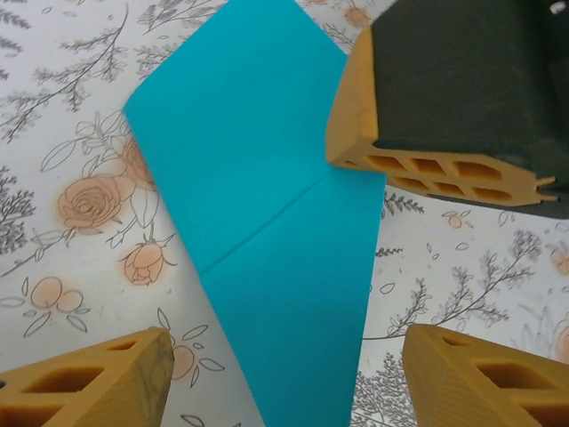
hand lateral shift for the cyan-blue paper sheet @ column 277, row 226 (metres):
left by 0.003
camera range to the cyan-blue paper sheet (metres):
0.128
